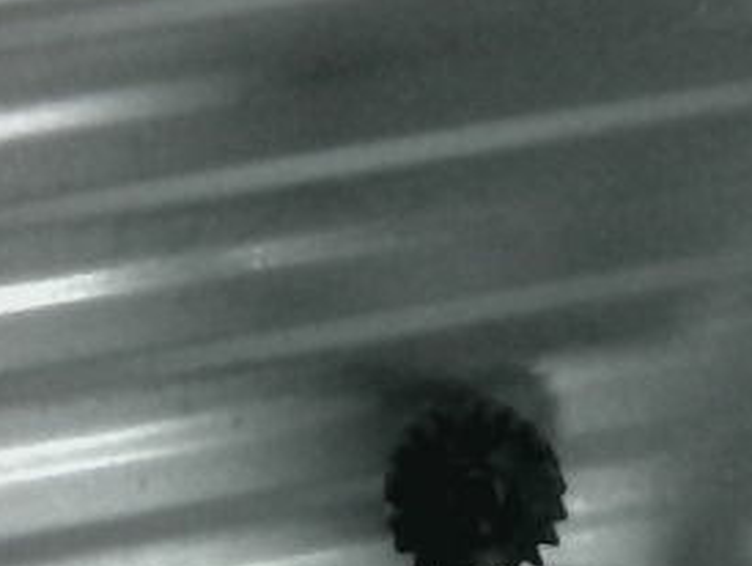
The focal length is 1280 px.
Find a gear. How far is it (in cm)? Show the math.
Position in the image: (473, 487)
Edge pixels: (392, 523), (558, 467)
Apparent size = sqrt((558 - 392)^2 + (523 - 467)^2) = 175 px
Real size ≈ 2.1 cm
Distance = focal length * real size / apparent size = 1280 * 2.1 / 175 = 15.4 cm
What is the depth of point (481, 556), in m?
0.148
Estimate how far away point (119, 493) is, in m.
0.157
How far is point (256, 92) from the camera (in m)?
0.151
